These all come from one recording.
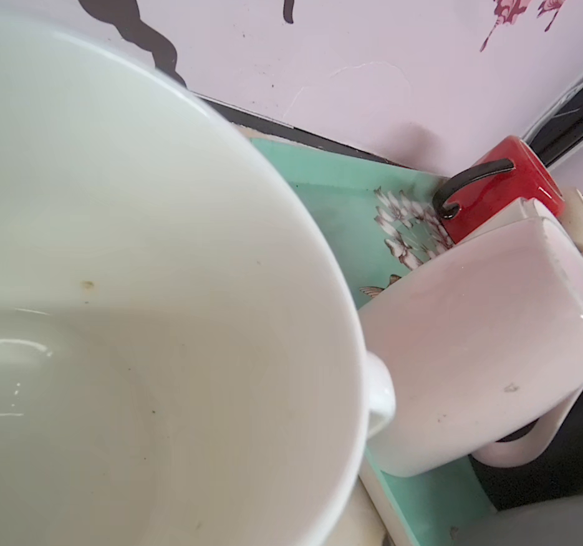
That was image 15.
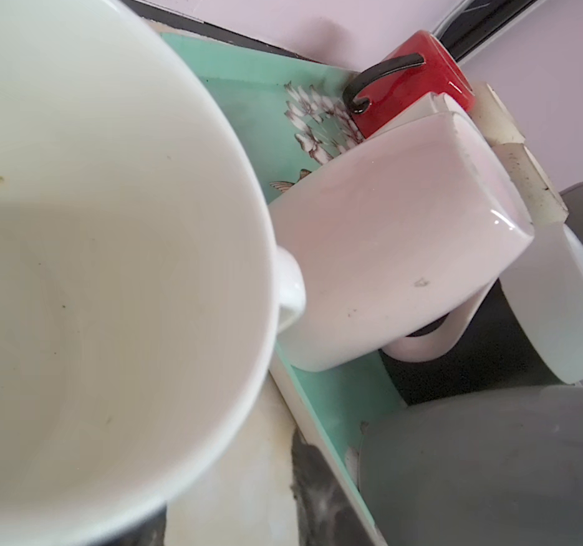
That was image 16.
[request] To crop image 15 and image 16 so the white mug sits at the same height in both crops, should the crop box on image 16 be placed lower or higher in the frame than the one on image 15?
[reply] higher
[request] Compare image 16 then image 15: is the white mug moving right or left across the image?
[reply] right
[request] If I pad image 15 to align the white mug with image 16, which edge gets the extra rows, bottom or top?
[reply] bottom
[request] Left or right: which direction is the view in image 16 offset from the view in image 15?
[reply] right
